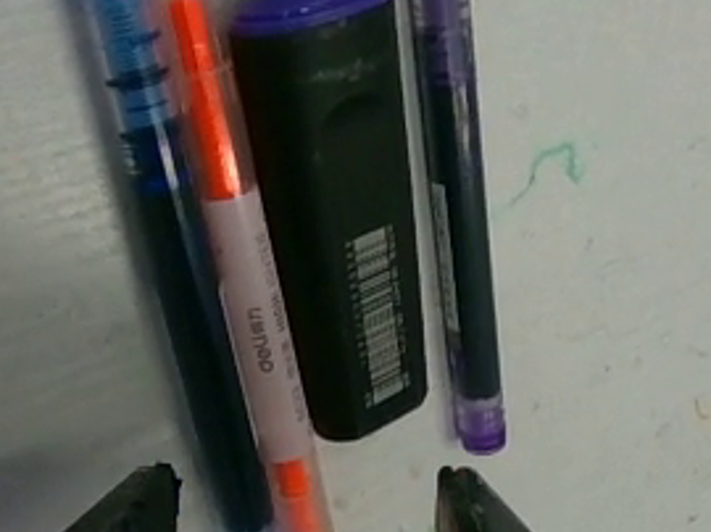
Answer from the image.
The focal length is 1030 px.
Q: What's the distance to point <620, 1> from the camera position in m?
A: 0.210 m or so.
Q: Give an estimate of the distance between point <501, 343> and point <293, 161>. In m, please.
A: Around 0.076 m.
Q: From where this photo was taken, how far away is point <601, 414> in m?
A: It's roughly 0.241 m from the lens.
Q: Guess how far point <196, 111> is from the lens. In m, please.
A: 0.152 m.
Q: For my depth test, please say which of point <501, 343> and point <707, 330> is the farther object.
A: Point <707, 330> is more distant.
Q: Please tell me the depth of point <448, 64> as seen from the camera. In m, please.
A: Around 0.179 m.
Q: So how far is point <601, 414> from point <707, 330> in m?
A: About 0.040 m, straight-line.
